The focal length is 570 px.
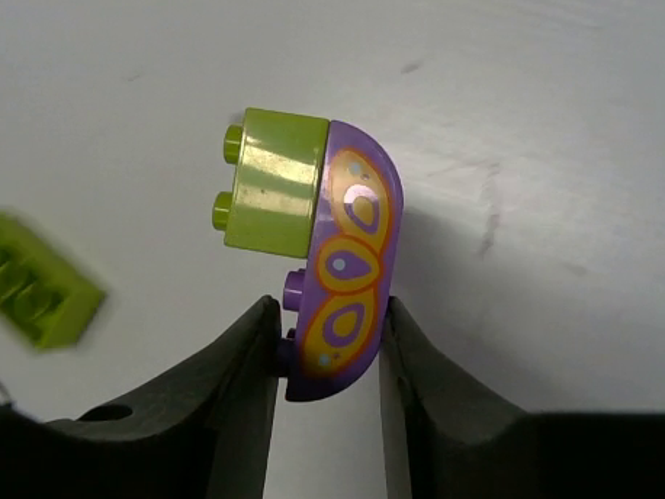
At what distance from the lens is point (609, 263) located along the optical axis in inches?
7.71

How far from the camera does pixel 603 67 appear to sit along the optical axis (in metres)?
0.198

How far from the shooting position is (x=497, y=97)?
0.208 meters

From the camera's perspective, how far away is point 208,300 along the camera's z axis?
240 mm

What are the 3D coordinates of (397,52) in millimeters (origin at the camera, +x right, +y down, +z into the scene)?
(25, -77, 220)

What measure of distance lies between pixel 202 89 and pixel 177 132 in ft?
0.070

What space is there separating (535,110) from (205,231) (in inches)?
5.49

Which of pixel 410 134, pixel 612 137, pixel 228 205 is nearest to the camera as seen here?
pixel 228 205

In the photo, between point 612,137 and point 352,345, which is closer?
point 352,345

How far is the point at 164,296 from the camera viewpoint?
0.808 feet

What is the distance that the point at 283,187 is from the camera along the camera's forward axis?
0.125 metres

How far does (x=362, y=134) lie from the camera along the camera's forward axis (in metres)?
0.126

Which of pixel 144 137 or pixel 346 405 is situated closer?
pixel 346 405

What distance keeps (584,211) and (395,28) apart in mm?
100

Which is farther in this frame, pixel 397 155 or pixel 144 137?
pixel 144 137

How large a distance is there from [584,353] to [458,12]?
135 mm

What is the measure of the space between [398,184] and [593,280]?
0.354 feet

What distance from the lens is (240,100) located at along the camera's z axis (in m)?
0.239

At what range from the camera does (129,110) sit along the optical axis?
0.833 ft

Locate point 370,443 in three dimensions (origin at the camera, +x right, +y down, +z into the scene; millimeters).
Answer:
(15, 75, 219)

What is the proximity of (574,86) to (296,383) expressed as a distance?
148mm

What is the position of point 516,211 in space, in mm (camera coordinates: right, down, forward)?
(67, -14, 205)

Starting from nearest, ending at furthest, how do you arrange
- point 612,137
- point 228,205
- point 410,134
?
point 228,205 → point 612,137 → point 410,134
